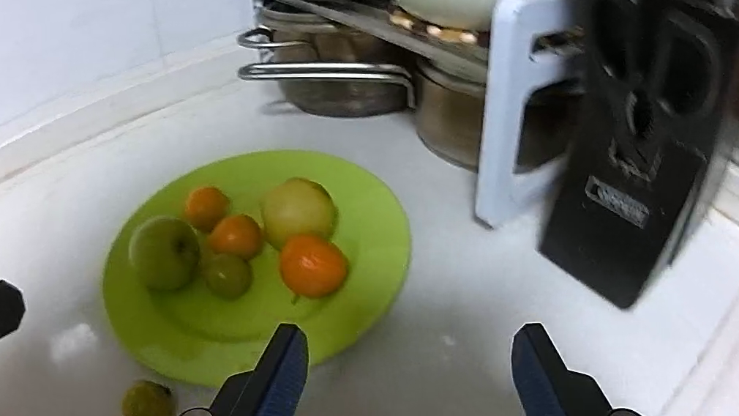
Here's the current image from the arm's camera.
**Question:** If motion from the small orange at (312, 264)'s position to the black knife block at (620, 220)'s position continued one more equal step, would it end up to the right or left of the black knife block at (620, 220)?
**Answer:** Right

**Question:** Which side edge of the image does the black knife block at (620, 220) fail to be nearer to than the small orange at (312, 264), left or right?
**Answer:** Left

